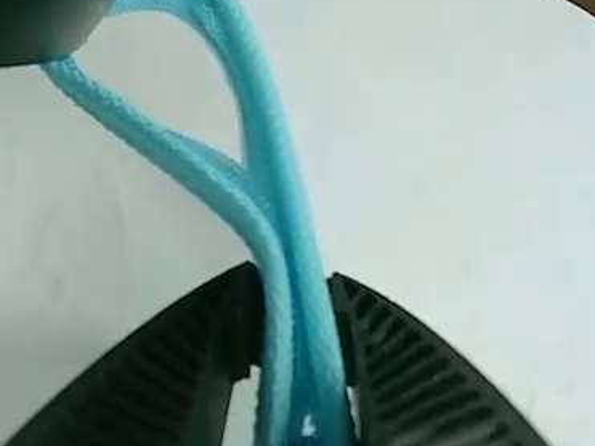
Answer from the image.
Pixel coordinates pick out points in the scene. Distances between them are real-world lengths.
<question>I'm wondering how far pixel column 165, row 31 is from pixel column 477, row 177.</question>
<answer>That's roughly 7.0 inches.</answer>
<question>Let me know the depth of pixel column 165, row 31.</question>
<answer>Approximately 14.9 inches.</answer>
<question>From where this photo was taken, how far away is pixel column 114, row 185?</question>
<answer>13.2 inches, roughly.</answer>
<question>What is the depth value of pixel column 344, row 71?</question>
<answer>Its depth is about 14.6 inches.</answer>
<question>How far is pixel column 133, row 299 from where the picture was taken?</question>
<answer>It's about 12.1 inches away.</answer>
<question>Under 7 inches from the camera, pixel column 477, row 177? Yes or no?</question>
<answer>No</answer>
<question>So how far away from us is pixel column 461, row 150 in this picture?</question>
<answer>13.8 inches or so.</answer>
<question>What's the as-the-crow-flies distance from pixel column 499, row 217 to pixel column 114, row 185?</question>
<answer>roughly 7.0 inches</answer>
